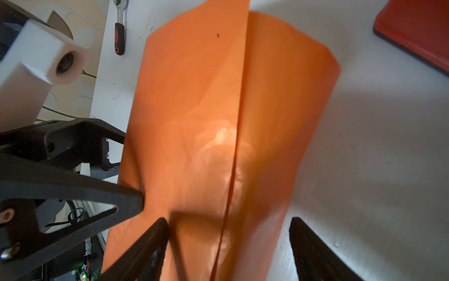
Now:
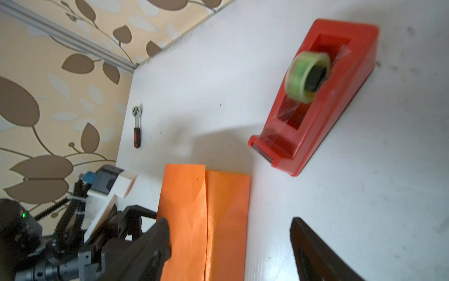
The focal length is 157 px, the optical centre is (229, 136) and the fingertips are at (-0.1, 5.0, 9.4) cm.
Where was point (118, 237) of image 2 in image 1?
[46, 157]
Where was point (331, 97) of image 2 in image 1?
out of view
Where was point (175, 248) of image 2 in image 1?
[151, 202]
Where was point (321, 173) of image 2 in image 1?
out of view
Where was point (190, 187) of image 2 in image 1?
[195, 64]
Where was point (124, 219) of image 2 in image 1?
[69, 134]
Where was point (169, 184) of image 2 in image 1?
[148, 74]
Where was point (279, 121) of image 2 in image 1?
out of view
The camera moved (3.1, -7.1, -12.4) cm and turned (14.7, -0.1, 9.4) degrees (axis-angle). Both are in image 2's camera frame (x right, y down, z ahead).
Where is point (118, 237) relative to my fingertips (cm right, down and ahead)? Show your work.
In image 1: (46, 157)
Lens distortion: small
With the camera's turn undone = (46, 157) rotated by (-14.7, 0.1, -9.4) degrees = (38, 234)
Parallax in x = 38 − 118 = -80 px
Pixels from centre = 38 − 229 = -191 px
Depth = (focal length × move right − pixels from centre × move ahead) / parallax = (157 × 3.1 − (-191) × (-12.4)) / (-80) = (486.7 − 2368.4) / (-80) = -1881.7 / (-80) = 23.5 cm
Right of the camera ≈ -16.8 cm
Down from the camera ≈ 14.1 cm
Offset = (right, down, depth) − fingertips = (-16.8, 14.1, 23.5) − (-0.1, 5.0, 9.4) = (-16.7, 9.1, 14.1) cm
Would the fingertips close on that exact spot? no
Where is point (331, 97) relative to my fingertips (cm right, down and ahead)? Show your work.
In image 1: out of view, so can't triangulate
Estimated depth ≈ 14.6 cm
Right of the camera ≈ 9.4 cm
Down from the camera ≈ -3.4 cm
Offset = (right, down, depth) − fingertips = (9.4, -3.4, 14.6) − (-0.1, 5.0, 9.4) = (9.5, -8.4, 5.2) cm
Would the fingertips close on that exact spot? no
